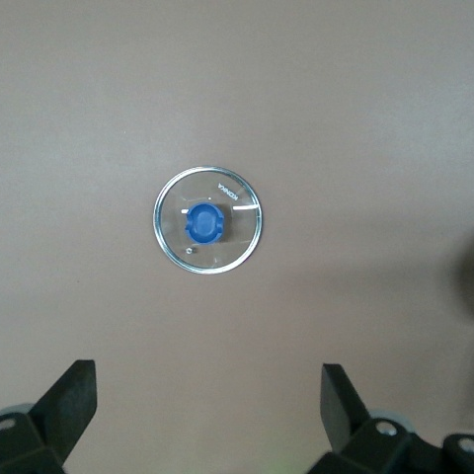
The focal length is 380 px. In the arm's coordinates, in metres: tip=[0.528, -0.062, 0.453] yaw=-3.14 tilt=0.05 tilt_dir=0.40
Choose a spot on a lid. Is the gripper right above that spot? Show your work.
Lid: pixel (206, 212)
Spot straight below the gripper: (241, 248)
Error right in the image: about -0.048 m
Error up in the image: about 0.061 m
Image right, in the arm's axes = (cos(yaw), sin(yaw)) = (cos(-3.14), sin(-3.14)) = (-1.000, -0.002)
Image up, in the arm's axes = (-sin(yaw), cos(yaw)) = (0.002, -1.000)
Move = error right * image right + error up * image up = -0.048 * (-1.000, -0.002) + 0.061 * (0.002, -1.000) = (0.048, -0.061) m
Goal = tip + move = (0.528, -0.062) + (0.048, -0.061) = (0.576, -0.123) m
Distance to move = sqrt(0.048^2 + (-0.061)^2) = 0.078 m
Lined up (within 0.02 m)? 0.078 >= 0.02, so no
